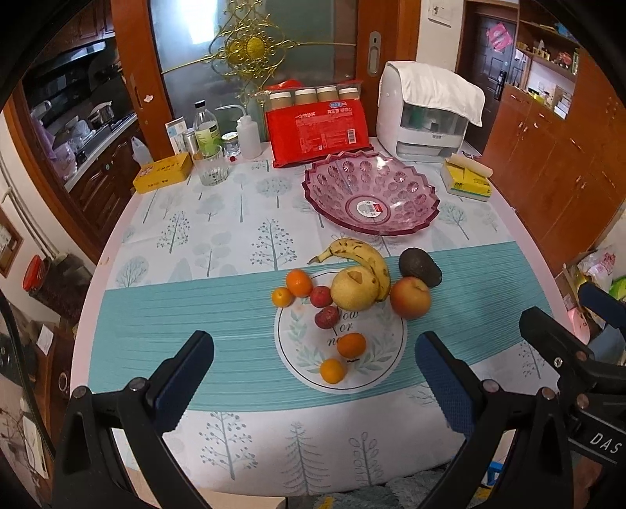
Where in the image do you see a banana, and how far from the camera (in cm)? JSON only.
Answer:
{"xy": [362, 255], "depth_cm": 40.1}

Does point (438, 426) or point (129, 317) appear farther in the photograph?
point (129, 317)

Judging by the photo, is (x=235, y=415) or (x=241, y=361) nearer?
(x=235, y=415)

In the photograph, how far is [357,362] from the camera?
322 millimetres

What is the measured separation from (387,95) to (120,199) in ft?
5.672

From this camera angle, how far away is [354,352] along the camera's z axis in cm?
30.5

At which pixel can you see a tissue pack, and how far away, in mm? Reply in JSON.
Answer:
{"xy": [466, 180], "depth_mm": 504}

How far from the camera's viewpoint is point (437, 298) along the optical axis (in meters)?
0.376

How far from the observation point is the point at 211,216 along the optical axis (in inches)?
19.81

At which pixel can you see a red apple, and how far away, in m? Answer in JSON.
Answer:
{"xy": [409, 302], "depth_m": 0.322}

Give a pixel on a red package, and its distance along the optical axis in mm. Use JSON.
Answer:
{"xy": [319, 133], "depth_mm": 558}

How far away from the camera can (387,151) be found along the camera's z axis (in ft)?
2.151

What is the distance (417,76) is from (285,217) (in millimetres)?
488

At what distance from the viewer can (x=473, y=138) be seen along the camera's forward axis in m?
2.277

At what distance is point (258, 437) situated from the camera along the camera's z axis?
0.850ft

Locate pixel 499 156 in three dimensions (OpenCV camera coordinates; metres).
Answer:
(1.716, -0.996, 1.522)

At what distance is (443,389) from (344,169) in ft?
1.726

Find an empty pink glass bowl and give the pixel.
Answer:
(370, 196)

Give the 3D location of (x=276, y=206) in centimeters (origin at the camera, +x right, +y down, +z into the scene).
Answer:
(-7.7, -12.7, 51.3)

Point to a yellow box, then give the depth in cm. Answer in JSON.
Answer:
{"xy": [162, 178], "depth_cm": 57.5}

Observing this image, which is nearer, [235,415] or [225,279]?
[235,415]

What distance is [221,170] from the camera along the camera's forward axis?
0.564m

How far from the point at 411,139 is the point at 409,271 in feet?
1.346
